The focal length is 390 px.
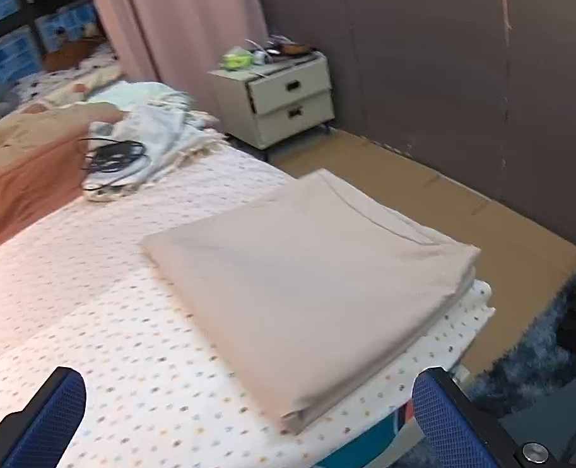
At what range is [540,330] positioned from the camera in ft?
3.000

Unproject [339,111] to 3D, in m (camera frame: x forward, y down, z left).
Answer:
(1.865, -0.600, -0.260)

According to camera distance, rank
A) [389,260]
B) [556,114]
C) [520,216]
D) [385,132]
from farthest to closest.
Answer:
[385,132] > [520,216] > [556,114] > [389,260]

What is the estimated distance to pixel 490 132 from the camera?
1234 millimetres

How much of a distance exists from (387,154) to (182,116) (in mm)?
937

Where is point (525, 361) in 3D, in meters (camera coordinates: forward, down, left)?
(0.856, 0.314, -0.631)

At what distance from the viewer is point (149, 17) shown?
62.10 inches

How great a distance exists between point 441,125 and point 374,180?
0.361 metres

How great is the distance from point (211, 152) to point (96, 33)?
6.204 feet

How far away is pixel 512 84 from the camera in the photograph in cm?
106.5

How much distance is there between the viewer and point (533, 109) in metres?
1.047

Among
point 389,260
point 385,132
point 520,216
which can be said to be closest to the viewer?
point 389,260

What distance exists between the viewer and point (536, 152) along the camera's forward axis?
3.637 feet

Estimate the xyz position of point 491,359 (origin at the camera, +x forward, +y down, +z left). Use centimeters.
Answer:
(89.1, 31.2, -53.5)

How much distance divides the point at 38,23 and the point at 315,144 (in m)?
2.039

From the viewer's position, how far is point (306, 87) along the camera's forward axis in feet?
5.832

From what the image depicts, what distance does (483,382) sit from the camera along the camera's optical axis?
2.778 feet

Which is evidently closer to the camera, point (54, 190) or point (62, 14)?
point (54, 190)

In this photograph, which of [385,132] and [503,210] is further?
[385,132]

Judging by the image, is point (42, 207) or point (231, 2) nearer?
point (42, 207)

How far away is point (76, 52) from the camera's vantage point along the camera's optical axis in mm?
2102

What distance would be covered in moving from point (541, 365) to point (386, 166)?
3.453 feet

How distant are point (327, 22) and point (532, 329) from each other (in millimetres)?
1470
